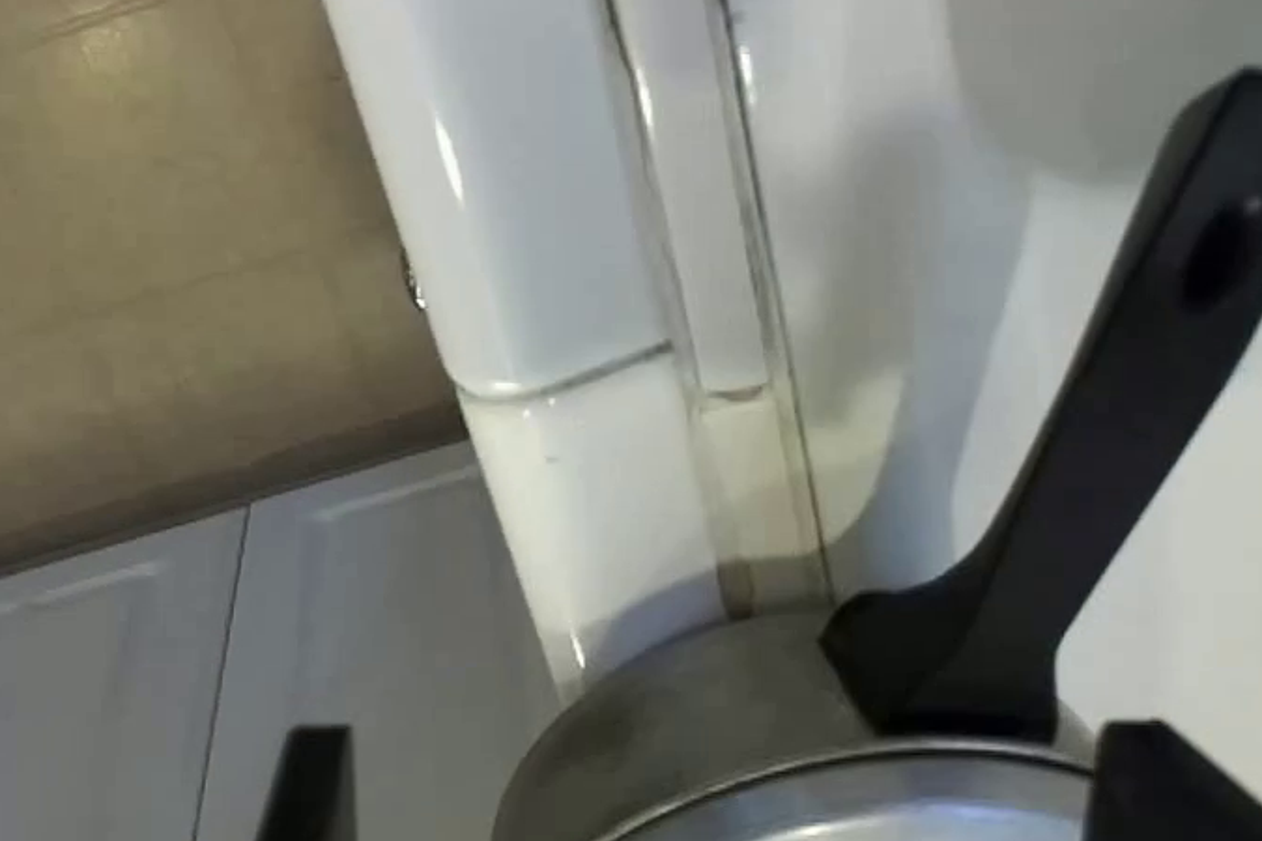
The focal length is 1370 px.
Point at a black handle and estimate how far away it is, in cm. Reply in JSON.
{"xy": [943, 645], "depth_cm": 22.8}
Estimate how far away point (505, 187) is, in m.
0.227
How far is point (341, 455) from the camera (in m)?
1.335
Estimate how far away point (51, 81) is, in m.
1.122
